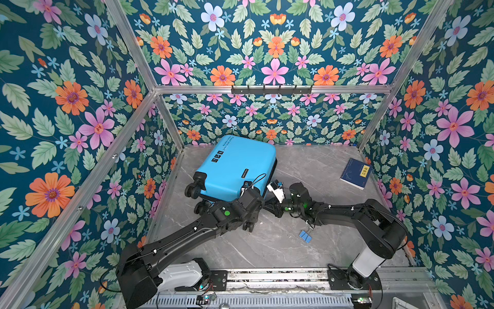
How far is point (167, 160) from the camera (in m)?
1.139
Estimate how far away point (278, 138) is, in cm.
122.0
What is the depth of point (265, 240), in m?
0.856
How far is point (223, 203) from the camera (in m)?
0.562
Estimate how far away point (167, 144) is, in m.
1.126
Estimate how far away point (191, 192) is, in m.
0.786
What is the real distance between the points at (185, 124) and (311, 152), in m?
0.790
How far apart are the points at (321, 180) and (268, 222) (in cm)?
40.1
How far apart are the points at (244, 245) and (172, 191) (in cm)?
49.8
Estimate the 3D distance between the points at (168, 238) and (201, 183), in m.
0.390
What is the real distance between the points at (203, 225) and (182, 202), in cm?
54.8
